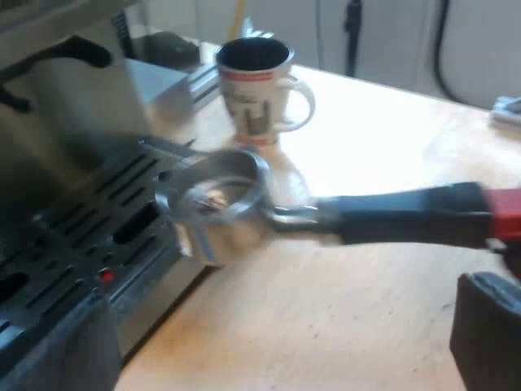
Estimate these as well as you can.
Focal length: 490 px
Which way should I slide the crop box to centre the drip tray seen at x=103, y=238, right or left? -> left
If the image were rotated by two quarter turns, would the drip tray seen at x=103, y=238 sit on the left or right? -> right
